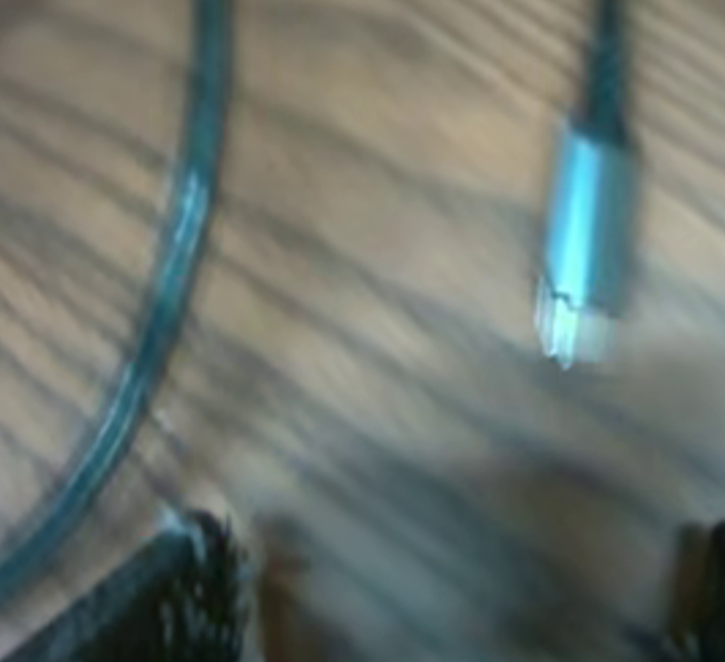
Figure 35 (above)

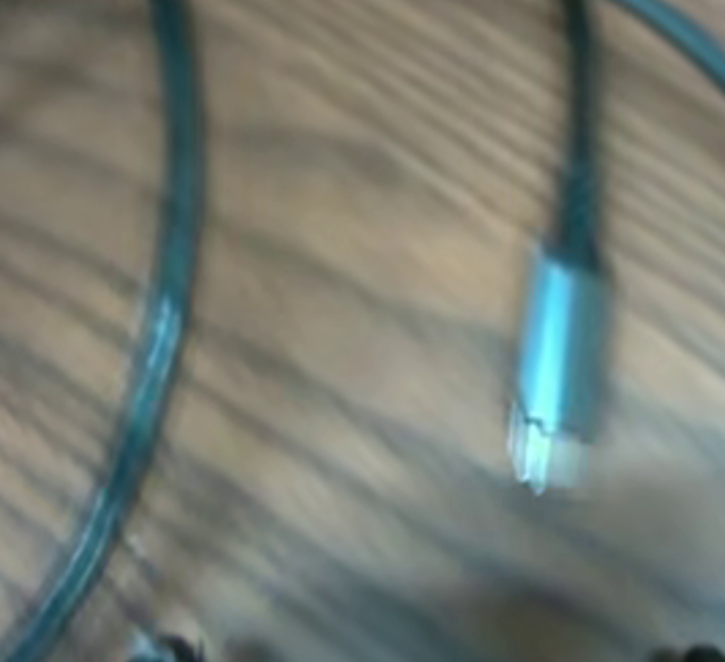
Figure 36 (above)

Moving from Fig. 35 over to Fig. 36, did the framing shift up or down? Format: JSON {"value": "up"}
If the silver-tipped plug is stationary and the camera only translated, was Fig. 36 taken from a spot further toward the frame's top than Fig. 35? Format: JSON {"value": "yes"}
